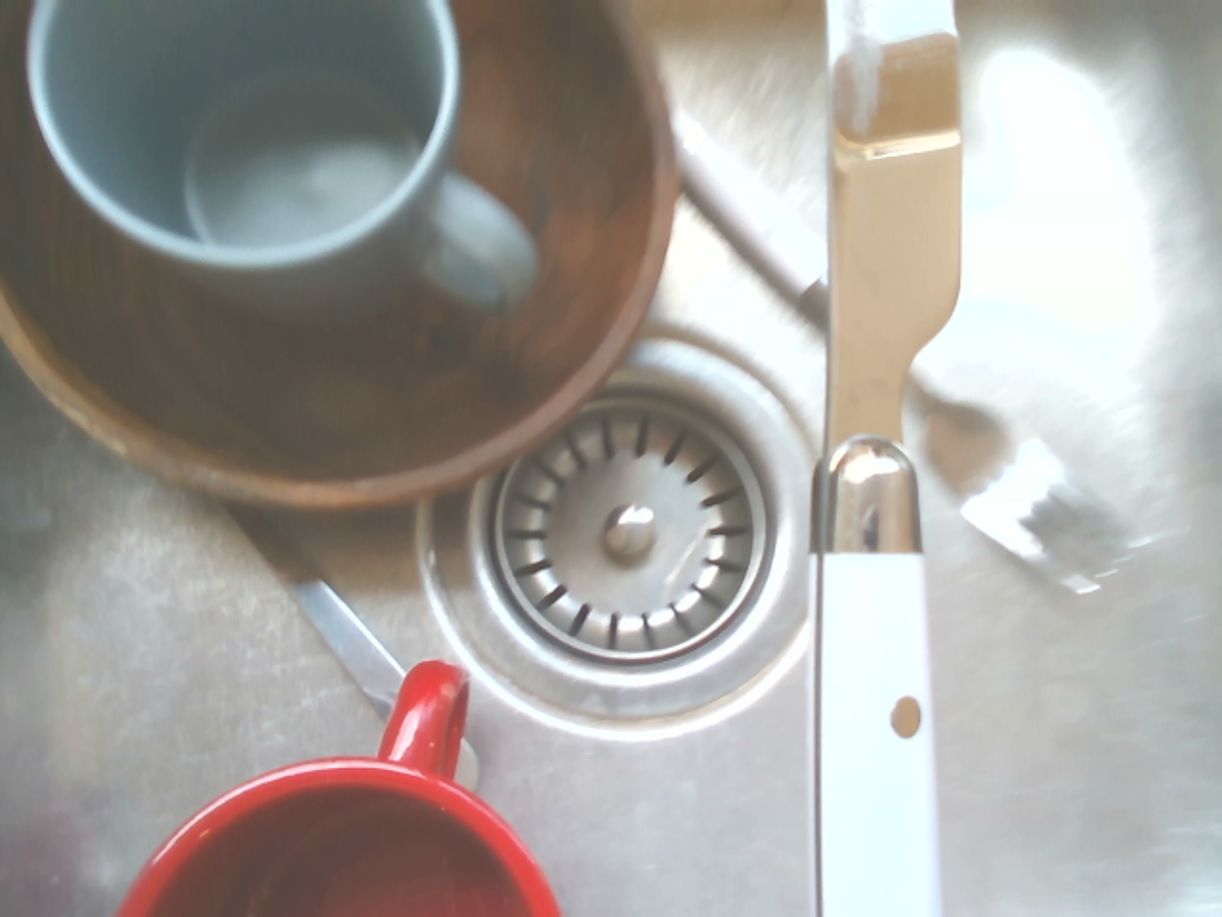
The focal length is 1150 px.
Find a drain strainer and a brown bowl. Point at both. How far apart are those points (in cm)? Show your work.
Drain strainer: at (631, 530), depth ≈ 33.9 cm
Brown bowl: at (392, 409), depth ≈ 31.5 cm
Offset across the image ≈ 7.4 cm
Depth offset = 33.9 - 31.5 = 2.4 cm
Distance = √(offset across the image² + depth offset²) = √(7.4² + 2.4²) = 7.8 cm
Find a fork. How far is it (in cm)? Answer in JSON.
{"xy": [1020, 495], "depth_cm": 32.9}
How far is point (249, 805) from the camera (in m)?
0.237
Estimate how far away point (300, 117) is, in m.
0.322
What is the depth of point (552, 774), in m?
0.312
